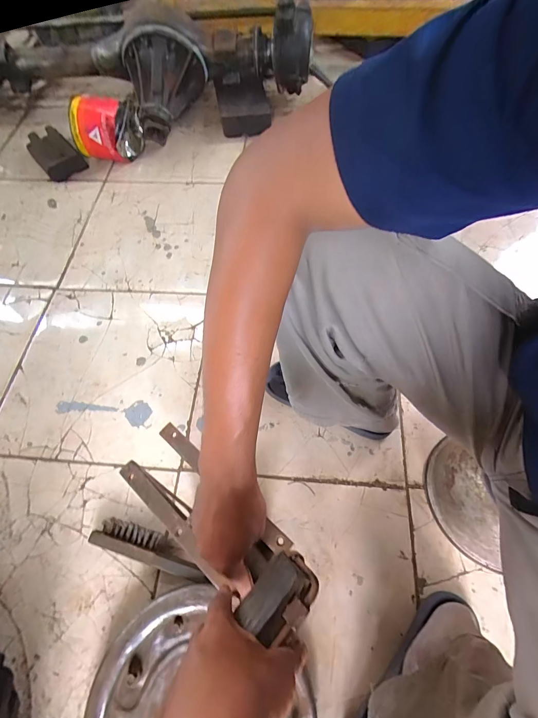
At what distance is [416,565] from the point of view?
54.5 cm

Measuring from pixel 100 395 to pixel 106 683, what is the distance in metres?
0.449

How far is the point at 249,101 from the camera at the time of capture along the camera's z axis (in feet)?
3.297

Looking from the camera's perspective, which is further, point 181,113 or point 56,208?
point 181,113

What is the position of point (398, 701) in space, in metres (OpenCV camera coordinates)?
(0.130, 0.343, 0.347)

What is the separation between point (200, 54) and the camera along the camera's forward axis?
93.9 cm

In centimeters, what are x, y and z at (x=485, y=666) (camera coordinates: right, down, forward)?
(20.4, 28.8, 32.5)

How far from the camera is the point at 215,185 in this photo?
0.968m

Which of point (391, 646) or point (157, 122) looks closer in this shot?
point (391, 646)

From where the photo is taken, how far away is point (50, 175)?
3.175ft

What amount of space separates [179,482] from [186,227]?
2.098 ft

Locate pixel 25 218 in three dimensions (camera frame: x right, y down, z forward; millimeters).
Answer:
(-655, -378, 930)

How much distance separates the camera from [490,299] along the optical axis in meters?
0.298

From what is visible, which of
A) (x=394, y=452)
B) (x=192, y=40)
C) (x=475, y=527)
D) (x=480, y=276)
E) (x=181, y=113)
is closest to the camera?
(x=480, y=276)

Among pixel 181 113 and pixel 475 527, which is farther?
pixel 181 113

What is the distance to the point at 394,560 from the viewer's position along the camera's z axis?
21.58 inches

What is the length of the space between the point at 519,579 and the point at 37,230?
3.796 feet

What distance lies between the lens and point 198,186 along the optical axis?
975 mm

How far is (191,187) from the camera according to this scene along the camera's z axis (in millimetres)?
972

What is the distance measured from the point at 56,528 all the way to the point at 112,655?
0.734 feet

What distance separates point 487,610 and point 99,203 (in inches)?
46.66

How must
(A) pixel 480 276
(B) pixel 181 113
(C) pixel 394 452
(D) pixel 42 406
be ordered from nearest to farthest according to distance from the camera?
(A) pixel 480 276, (C) pixel 394 452, (D) pixel 42 406, (B) pixel 181 113

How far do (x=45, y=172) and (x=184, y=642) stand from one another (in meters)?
1.177
